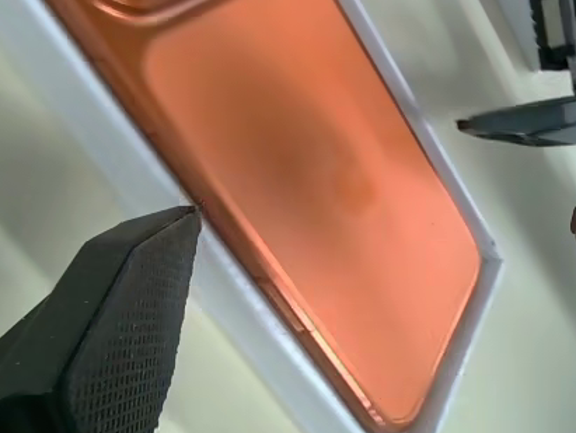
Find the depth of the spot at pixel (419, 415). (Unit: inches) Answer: around 5.9 in
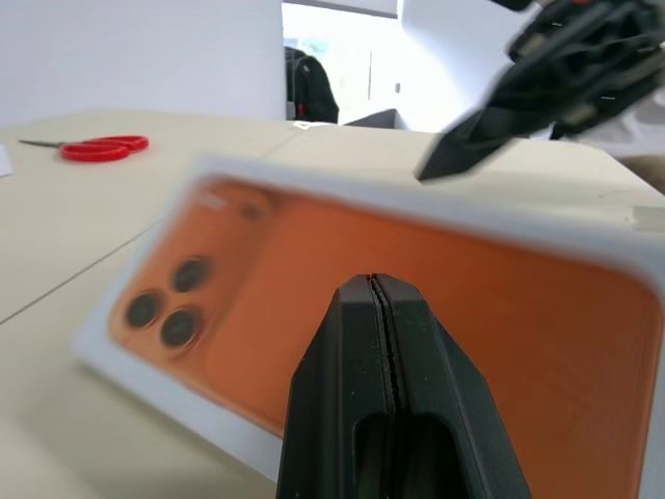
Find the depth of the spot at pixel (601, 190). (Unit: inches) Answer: around 16.6 in
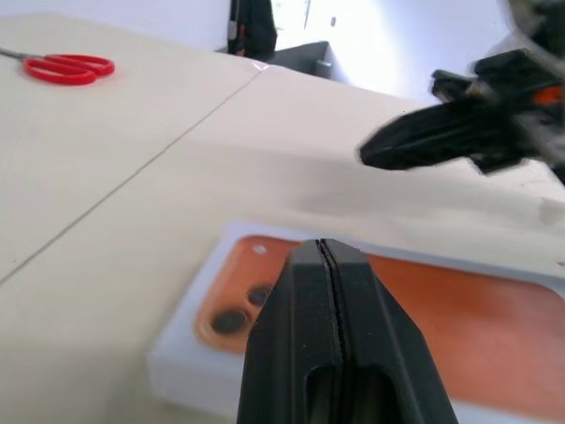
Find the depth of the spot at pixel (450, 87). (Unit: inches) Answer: around 8.4 in
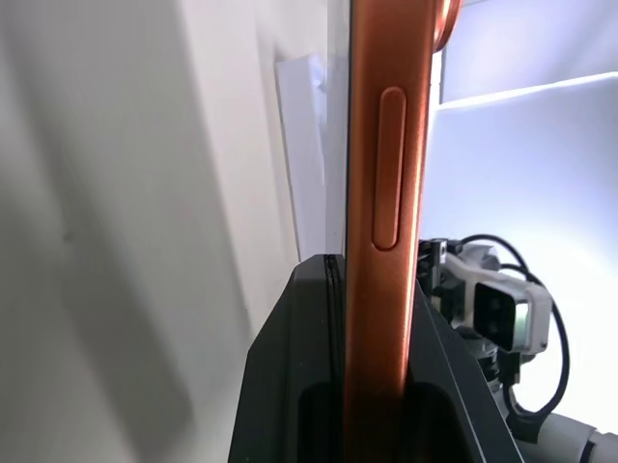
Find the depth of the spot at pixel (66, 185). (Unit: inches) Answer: around 3.7 in
